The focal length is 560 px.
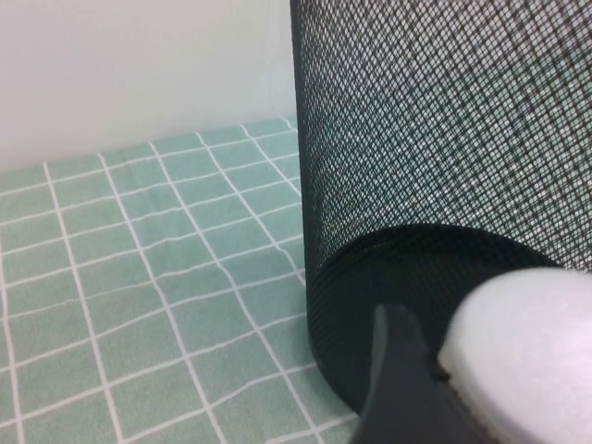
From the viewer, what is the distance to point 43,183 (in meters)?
0.51

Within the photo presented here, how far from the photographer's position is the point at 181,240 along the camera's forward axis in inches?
17.22

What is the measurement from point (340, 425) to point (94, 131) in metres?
0.39

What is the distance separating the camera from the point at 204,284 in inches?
15.57

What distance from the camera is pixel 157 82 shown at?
54.5 centimetres

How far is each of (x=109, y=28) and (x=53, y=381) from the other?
0.32m

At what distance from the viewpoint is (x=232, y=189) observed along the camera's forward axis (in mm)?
497

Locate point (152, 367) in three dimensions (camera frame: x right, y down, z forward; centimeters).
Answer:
(-8.4, 8.3, 33.7)

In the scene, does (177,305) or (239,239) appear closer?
(177,305)

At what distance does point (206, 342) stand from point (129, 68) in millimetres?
299

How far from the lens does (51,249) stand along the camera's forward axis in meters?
0.43

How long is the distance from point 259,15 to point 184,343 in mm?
344

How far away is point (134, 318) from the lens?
370mm

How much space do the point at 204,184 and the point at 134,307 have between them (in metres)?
0.16

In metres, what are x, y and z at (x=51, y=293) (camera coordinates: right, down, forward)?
(-0.167, 0.045, 0.390)

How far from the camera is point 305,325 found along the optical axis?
14.30 inches

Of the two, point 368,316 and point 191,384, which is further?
point 191,384

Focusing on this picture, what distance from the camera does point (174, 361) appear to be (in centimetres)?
34.1

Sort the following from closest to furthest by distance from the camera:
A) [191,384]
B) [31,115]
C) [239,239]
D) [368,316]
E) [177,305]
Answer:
[368,316]
[191,384]
[177,305]
[239,239]
[31,115]

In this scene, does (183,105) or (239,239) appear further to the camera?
(183,105)

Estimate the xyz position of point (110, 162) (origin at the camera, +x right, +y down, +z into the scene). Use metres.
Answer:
(-0.175, -0.065, 0.540)

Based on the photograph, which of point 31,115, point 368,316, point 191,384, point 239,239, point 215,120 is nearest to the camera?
point 368,316

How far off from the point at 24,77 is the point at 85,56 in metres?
0.06
